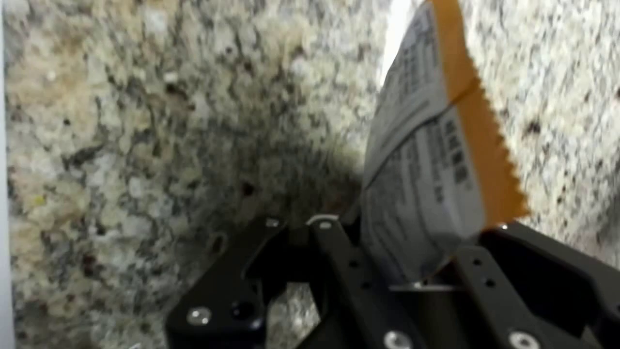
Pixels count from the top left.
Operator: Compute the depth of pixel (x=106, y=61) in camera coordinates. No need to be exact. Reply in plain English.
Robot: Relative to the camera, pixel (x=106, y=61) sits at a depth of 13 cm.
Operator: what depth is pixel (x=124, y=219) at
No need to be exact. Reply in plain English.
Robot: The estimated depth of pixel (x=124, y=219) from the camera is 15 cm.
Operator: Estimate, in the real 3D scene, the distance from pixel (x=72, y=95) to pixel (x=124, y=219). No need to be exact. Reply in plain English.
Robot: The Euclidean distance from pixel (x=72, y=95) to pixel (x=124, y=219) measures 5 cm.
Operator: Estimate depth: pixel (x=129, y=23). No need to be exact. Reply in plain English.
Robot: Pixel (x=129, y=23) has a depth from the camera of 13 cm.
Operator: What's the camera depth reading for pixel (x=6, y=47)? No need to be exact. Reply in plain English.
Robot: The distance between the lens and pixel (x=6, y=47) is 12 cm.
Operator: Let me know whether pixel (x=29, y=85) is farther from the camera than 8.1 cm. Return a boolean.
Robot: true
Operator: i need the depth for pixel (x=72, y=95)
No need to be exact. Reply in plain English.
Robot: The picture puts pixel (x=72, y=95) at a depth of 13 cm.
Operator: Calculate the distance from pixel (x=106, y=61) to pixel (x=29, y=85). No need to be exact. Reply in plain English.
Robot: A string stretched from pixel (x=106, y=61) to pixel (x=29, y=85) would measure 3 cm.
